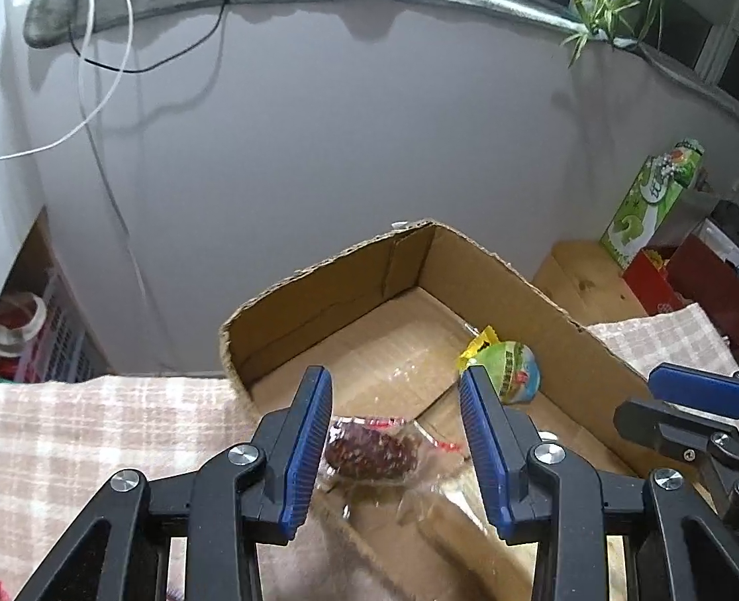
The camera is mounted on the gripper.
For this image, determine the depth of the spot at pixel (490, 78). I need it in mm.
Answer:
491
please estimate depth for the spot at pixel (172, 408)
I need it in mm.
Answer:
213
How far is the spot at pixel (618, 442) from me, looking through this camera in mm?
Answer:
220
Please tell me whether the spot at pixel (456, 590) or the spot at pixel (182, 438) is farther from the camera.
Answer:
spot at pixel (182, 438)
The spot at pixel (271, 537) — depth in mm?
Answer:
69
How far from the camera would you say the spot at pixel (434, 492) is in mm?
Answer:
166
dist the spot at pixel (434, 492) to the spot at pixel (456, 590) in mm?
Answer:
65
